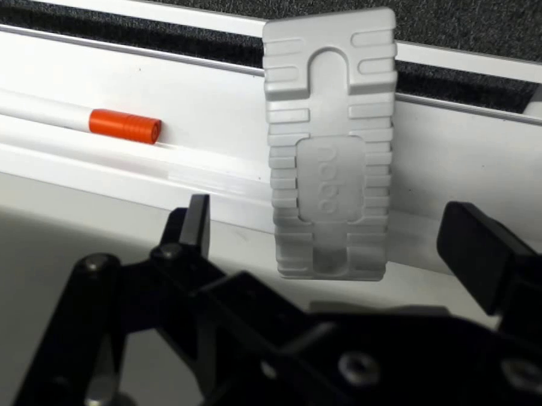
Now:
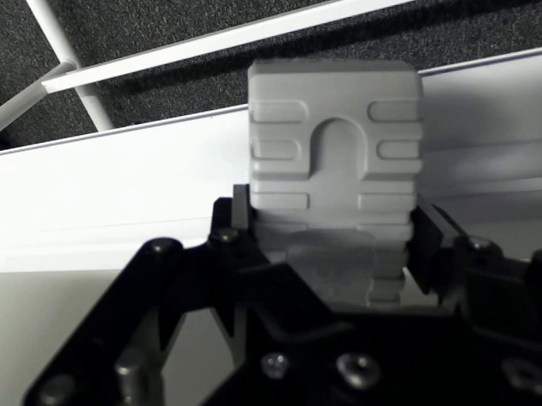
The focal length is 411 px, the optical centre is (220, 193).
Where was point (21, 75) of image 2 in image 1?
out of view
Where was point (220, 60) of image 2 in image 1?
[69, 19]
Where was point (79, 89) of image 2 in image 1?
out of view
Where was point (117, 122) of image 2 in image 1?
out of view
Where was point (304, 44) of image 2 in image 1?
[145, 36]
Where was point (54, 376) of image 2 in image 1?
on the gripper
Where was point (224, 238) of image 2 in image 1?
on the gripper
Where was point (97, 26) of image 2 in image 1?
out of view
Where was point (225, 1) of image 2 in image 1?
out of view
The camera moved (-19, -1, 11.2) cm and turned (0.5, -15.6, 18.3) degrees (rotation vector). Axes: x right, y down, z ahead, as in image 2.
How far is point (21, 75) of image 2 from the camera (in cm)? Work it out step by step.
Match in image 1: out of view, so can't triangulate
Depth by eye ≈ 107.3 cm
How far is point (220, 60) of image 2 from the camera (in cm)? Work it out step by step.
Match in image 1: (69, 19)
Lens distortion: small
With the camera's turn undone = (69, 19) rotated by (-0.5, 15.6, -18.3) degrees = (144, 71)
Disparity in x = 144 - 220 = -76 px
Pixels from centre = 144 - 220 = -76 px
Depth = (focal length × move right - pixels from centre × move ahead) / disparity = (411 × (-19) - (-76) × 11.2) / (-76) = (-7809 - (-851.2)) / (-76) = -6957.8 / (-76) = 91.5 cm
